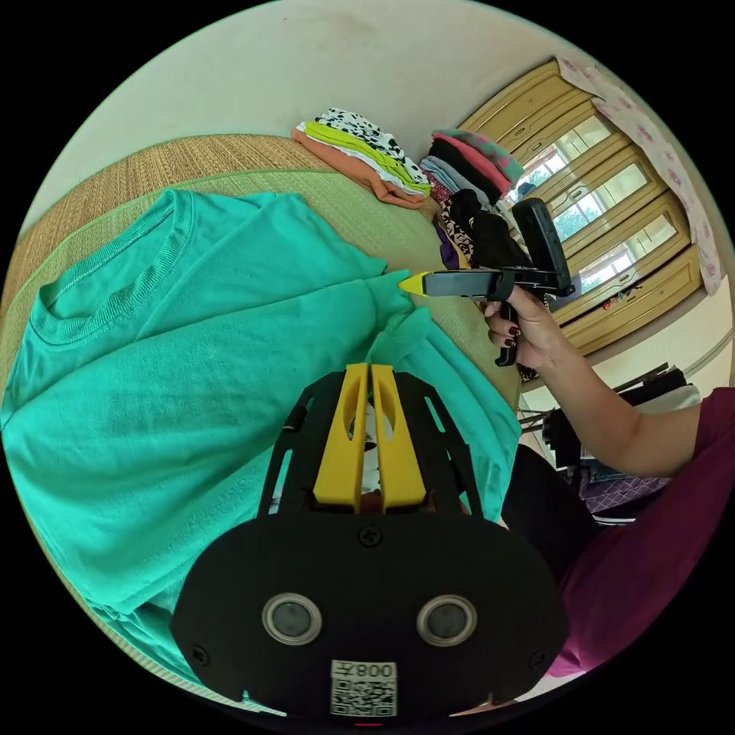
Prompt: Looking at this photo, what's the depth of the surface at [283, 309]? Tell me briefly.
Response: It's roughly 207 millimetres from the lens.

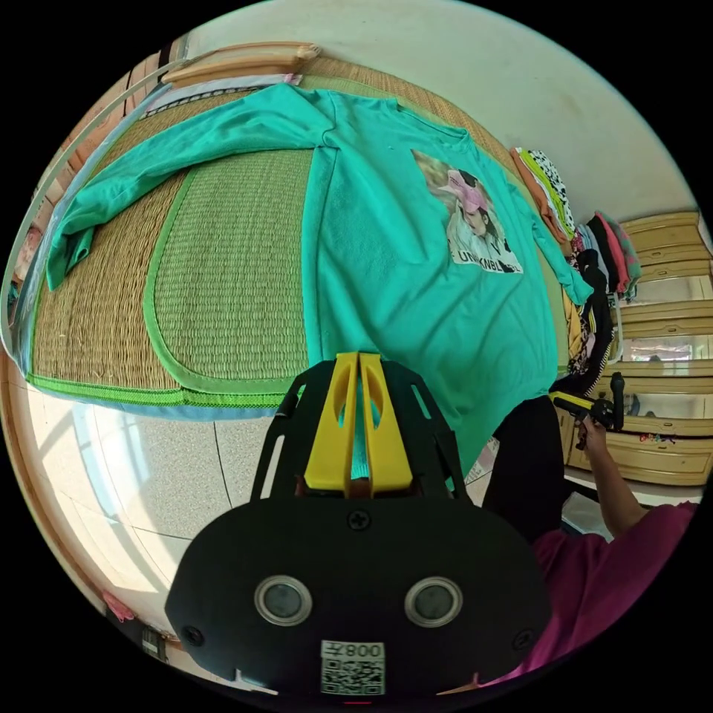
Prompt: Looking at this photo, what's the depth of the surface at [278, 373]? Tell me briefly.
Response: It's roughly 185 millimetres from the lens.

